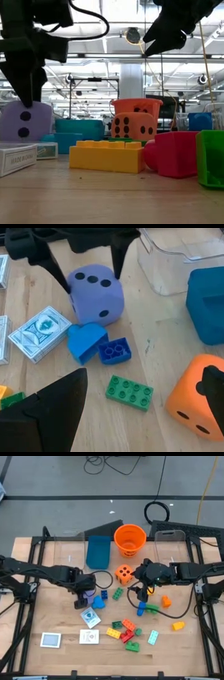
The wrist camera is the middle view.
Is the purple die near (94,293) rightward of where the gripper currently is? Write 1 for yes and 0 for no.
0
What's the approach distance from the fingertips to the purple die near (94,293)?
22.4 cm
